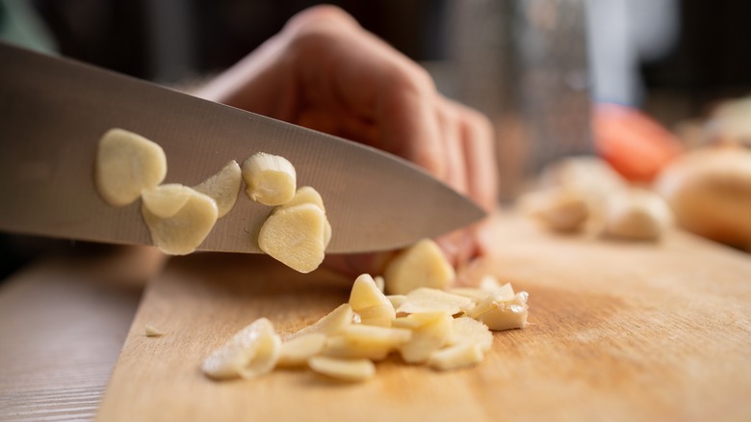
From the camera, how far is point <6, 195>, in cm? 25.5 cm
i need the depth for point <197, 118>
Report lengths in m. 0.278 m
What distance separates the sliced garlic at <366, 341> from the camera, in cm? 25.7 cm
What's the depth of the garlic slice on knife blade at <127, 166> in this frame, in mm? 263 mm
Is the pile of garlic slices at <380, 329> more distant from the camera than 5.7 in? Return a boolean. true
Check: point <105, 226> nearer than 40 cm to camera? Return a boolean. true
